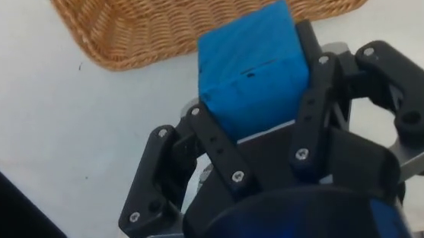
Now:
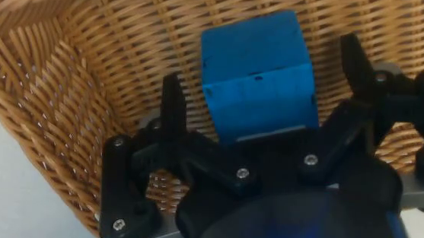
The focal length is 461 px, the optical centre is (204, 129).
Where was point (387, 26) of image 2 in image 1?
out of view
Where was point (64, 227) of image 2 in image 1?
[72, 79]
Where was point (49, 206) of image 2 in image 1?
[62, 60]
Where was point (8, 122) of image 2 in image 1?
out of view
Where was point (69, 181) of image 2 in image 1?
[66, 8]
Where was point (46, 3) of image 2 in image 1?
out of view
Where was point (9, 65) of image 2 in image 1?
out of view
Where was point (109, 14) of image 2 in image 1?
out of view
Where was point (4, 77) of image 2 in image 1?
out of view
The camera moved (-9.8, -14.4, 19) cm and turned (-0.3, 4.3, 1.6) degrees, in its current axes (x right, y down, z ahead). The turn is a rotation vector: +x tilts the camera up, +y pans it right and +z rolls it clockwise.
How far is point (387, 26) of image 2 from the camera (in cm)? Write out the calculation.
Match in image 1: out of view, so can't triangulate
Depth by eye ≈ 24.6 cm
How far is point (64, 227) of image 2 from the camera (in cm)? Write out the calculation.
Match in image 1: (72, 79)
Lens distortion: small
With the camera's turn undone = (72, 79) rotated by (0.3, -4.3, -1.6) degrees = (32, 80)
Parallax in y = 80 - 227 = -147 px
Pixels from centre = 80 - 129 = -49 px
Depth = (focal length * move down - pixels from centre * move ahead) / parallax = (461 * (-14.4) - (-49) * 19) / (-147) = (-6638.4 - (-931)) / (-147) = -5707.4 / (-147) = 38.8 cm
